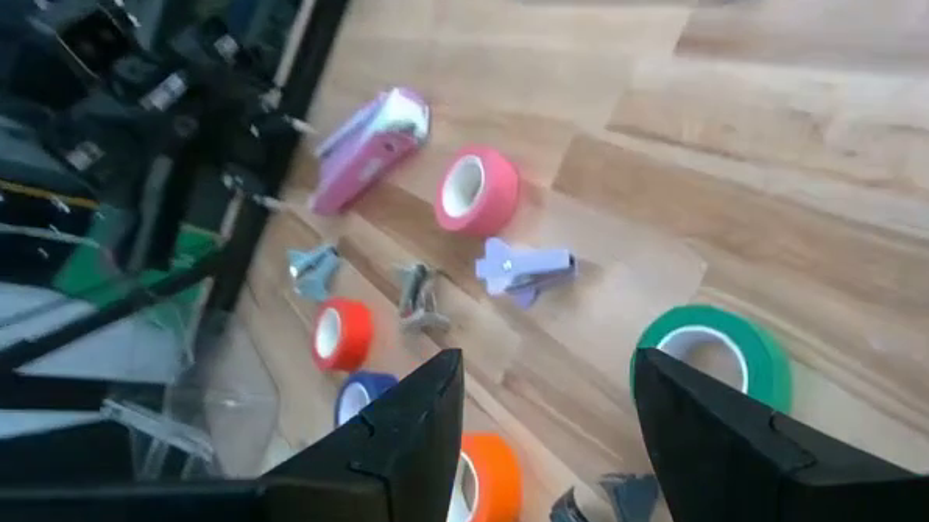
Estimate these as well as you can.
Across the image, toward the orange tape roll at (345, 326), which way does the green tape roll at (691, 326) need to go? Left or right? left
For the orange tape roll at (345, 326) to reach the green tape roll at (691, 326), which depth direction relative to the camera is needed: farther or closer? closer
